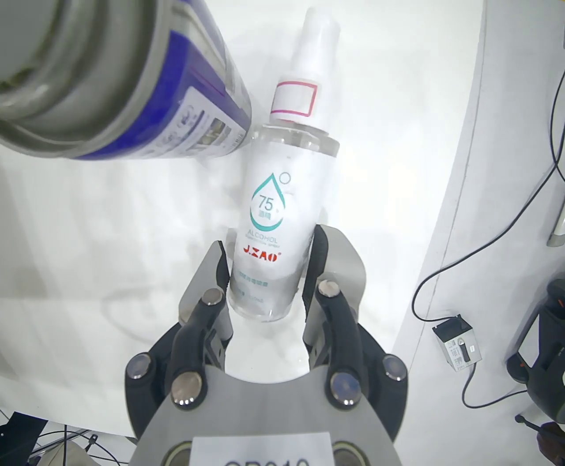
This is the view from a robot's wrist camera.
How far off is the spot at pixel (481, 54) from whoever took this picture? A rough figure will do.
0.56 metres
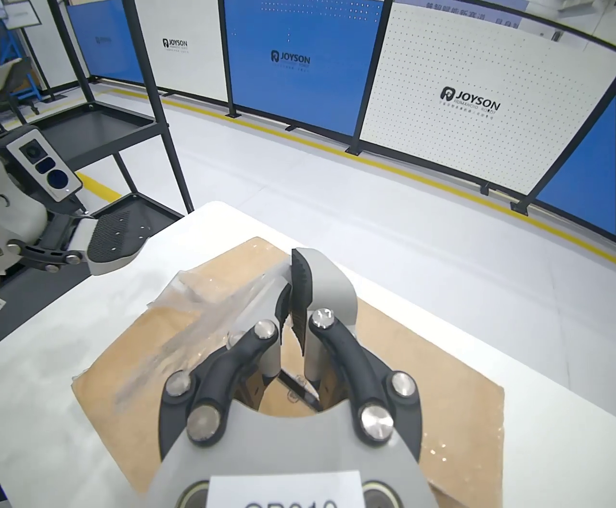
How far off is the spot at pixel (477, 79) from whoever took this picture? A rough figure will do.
1.48 metres
